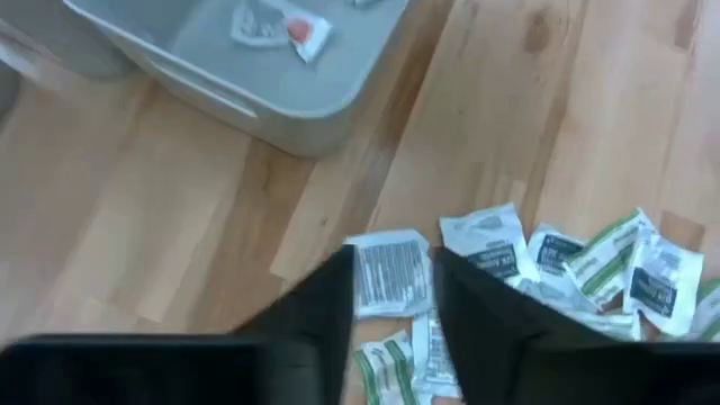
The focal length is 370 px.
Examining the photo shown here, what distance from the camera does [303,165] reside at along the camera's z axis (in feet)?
0.738

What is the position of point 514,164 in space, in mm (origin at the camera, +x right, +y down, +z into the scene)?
(100, -27, 238)

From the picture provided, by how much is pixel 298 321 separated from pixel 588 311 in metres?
0.219

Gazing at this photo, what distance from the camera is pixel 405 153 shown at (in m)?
0.232

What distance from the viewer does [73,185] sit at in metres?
0.209

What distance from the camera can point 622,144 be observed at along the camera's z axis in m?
0.248

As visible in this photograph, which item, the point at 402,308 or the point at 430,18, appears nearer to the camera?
the point at 402,308

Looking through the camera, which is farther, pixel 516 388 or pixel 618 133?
pixel 618 133

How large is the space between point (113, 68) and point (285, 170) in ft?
0.387

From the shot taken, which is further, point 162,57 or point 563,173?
point 563,173

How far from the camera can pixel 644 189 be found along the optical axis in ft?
0.798

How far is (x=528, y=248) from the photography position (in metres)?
0.223

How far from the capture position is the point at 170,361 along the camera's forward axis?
34 millimetres

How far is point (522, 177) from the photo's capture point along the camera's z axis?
23.7cm

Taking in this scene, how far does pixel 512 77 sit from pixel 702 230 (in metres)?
0.163

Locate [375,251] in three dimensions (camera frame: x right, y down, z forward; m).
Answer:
(0.007, 0.027, 0.217)

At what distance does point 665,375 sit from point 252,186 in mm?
209

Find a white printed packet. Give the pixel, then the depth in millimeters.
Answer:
(387, 273), 215 millimeters
